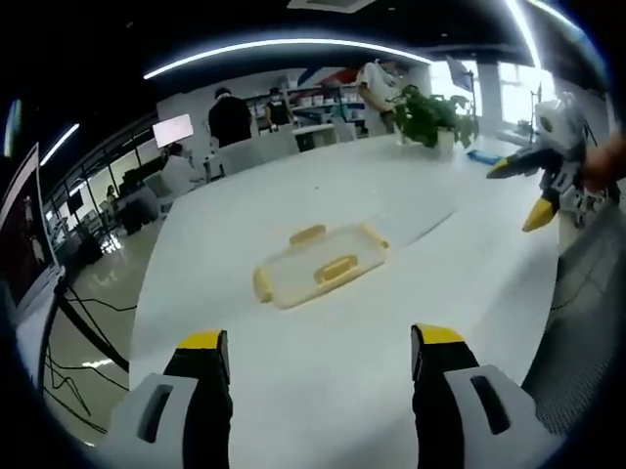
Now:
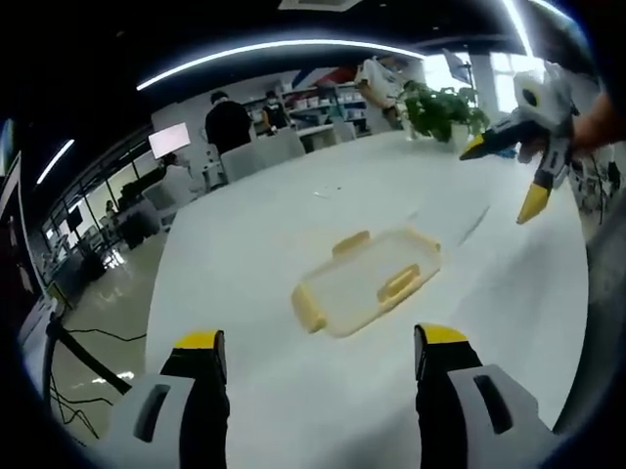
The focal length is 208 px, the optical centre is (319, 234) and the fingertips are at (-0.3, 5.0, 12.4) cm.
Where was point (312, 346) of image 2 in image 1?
[260, 313]
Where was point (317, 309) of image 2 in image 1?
[268, 285]
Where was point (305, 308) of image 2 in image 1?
[260, 284]
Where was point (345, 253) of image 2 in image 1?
[301, 243]
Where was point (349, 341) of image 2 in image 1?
[290, 312]
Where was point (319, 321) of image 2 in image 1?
[267, 294]
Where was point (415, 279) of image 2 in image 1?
[353, 268]
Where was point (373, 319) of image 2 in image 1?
[312, 298]
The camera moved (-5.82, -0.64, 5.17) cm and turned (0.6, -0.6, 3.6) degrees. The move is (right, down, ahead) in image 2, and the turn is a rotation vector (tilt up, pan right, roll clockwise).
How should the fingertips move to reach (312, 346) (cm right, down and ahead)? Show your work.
Match in image 1: (260, 313)
Lens distortion: too large to triangulate
Depth by eye ≈ 19.0 cm
Right of the camera ≈ -0.7 cm
Down from the camera ≈ 11.5 cm
From the fingertips = (right, down, depth) - fingertips = (-0.7, 11.5, 19.0) - (-0.3, 5.0, 12.4) = (-0.4, 6.5, 6.6) cm
Between the fingers? no
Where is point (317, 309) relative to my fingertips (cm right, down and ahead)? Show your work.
Match in image 1: (268, 285)
Lens distortion: small
With the camera's turn undone = (268, 285) rotated by (-0.6, 0.6, -3.6) degrees = (274, 290)
Parallax in x = 274 - 317 = -43 px
Pixels from centre = 274 - 319 = -45 px
Depth = (focal length × move right - pixels from centre × move ahead) / parallax = (208 × (-5.82) - (-45) × 5.17) / (-43) = (-1210.56 - (-232.65)) / (-43) = -977.91 / (-43) = 22.7 cm
Right of the camera ≈ -0.2 cm
Down from the camera ≈ 8.7 cm
From the fingertips = (right, down, depth) - fingertips = (-0.2, 8.7, 22.7) - (-0.3, 5.0, 12.4) = (0.1, 3.7, 10.3) cm
Between the fingers? no
